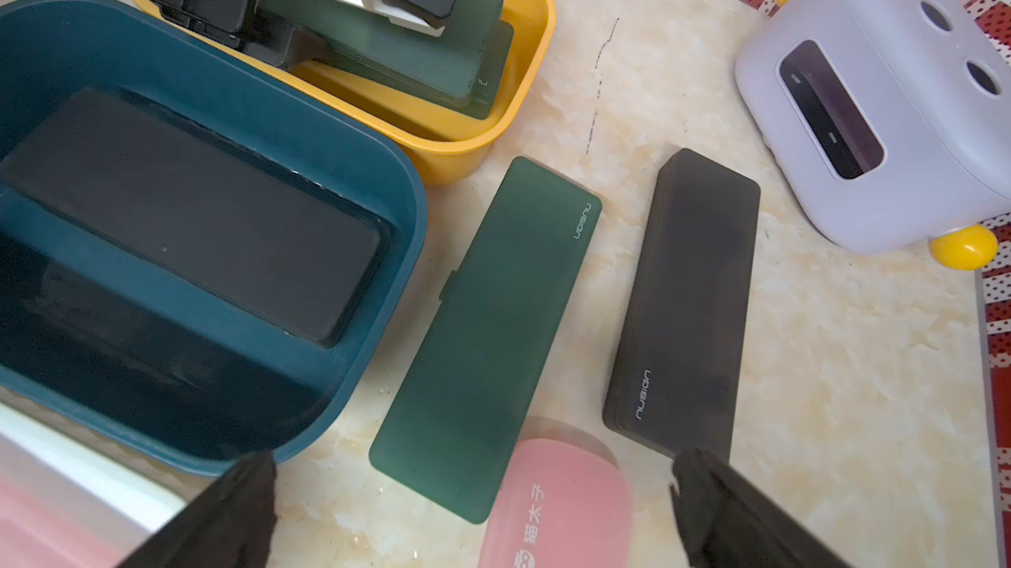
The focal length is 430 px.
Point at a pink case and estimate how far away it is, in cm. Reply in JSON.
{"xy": [556, 530], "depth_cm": 23.1}
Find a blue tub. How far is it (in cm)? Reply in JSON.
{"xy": [405, 264], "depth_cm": 21.3}
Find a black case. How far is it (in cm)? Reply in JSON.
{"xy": [683, 296], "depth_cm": 28.2}
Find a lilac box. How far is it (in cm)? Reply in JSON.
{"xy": [901, 100], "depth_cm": 27.3}
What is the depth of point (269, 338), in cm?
24.4
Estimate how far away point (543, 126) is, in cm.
33.9
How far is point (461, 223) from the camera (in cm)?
29.7
